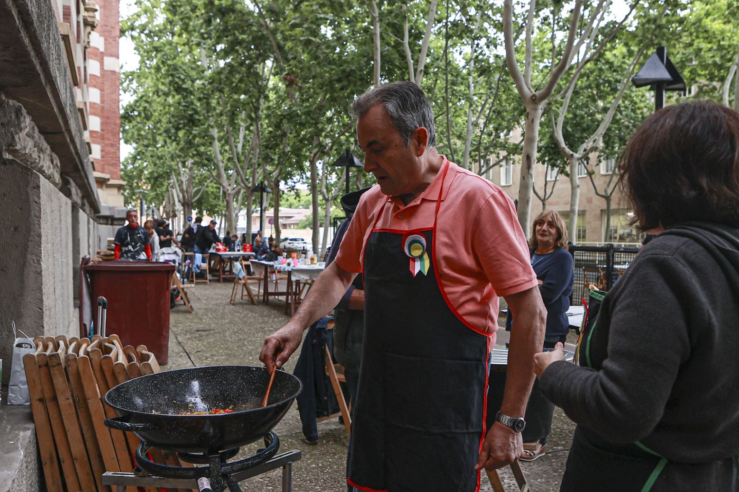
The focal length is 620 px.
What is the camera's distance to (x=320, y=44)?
1442 centimetres

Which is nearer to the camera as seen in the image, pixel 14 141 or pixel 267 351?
pixel 267 351

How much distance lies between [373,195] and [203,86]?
18.7m

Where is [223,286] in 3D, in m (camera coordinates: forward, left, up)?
(17.88, 4.12, -1.15)

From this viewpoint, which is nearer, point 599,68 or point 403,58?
point 403,58

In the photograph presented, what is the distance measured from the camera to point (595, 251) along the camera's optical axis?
1090 cm

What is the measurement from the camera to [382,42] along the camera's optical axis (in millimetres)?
14071

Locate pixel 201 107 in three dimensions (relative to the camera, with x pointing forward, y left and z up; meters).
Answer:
(21.83, 5.76, 4.75)

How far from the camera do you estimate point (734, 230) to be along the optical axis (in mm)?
1347

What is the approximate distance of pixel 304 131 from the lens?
1826 centimetres

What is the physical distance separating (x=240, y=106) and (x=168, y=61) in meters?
5.33

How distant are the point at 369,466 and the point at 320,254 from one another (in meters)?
24.6

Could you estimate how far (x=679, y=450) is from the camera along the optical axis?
4.29 feet

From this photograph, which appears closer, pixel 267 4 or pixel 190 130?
pixel 267 4

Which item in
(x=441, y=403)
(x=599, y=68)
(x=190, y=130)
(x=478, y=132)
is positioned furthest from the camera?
(x=478, y=132)

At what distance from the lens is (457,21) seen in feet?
47.1

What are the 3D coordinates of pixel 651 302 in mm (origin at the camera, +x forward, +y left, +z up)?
(1248, -582, -117)

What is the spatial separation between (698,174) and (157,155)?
39.6 meters

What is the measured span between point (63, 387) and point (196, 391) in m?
1.08

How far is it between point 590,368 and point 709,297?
1.06 feet

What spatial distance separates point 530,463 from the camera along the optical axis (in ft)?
14.0

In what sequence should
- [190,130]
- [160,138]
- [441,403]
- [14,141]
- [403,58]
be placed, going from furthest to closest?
[160,138] → [190,130] → [403,58] → [14,141] → [441,403]

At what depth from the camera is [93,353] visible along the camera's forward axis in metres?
3.05
